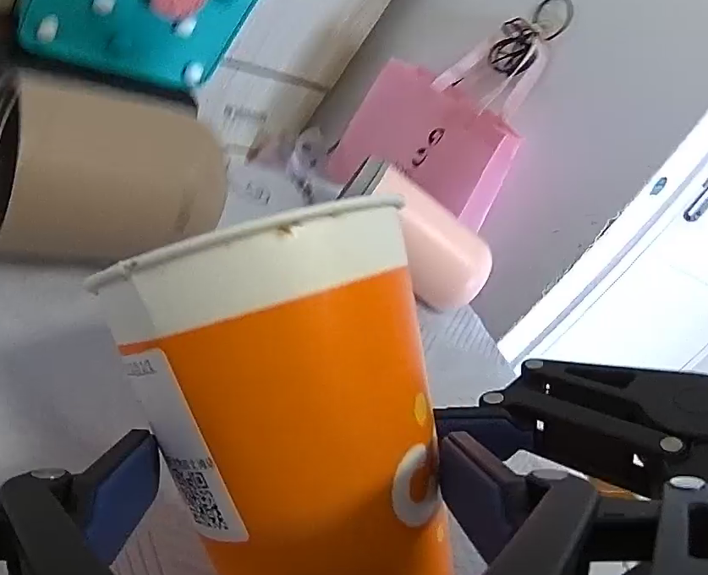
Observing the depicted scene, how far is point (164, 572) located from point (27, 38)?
71.8cm

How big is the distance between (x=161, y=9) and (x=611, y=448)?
722 mm

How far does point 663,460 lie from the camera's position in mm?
162

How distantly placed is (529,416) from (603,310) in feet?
3.084

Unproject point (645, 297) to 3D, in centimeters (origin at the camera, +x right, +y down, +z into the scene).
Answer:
(54.7, 1.6, 109.2)

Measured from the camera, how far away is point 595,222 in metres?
0.893

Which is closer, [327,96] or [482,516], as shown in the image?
[482,516]

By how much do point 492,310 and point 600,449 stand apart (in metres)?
0.844

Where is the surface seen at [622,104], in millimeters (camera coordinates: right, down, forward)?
(412, -275, 868)

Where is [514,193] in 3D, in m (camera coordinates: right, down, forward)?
(0.262, -0.152, 0.995)

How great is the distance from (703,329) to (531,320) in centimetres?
70.6

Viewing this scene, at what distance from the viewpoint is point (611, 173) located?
87.6cm

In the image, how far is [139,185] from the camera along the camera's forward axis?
0.237 m

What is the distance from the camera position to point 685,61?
79.4 centimetres

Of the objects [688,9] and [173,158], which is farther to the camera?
[688,9]

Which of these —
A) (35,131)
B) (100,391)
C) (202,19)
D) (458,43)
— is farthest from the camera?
(458,43)

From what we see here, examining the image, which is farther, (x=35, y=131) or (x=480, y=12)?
(x=480, y=12)

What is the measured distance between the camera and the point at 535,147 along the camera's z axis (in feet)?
3.194

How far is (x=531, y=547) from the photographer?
7.8 cm

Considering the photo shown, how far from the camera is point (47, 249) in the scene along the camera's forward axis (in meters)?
0.230

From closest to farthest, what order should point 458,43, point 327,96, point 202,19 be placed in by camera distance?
1. point 202,19
2. point 458,43
3. point 327,96

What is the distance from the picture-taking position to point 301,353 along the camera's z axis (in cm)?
12.6

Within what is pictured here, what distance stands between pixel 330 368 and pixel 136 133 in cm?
16.0
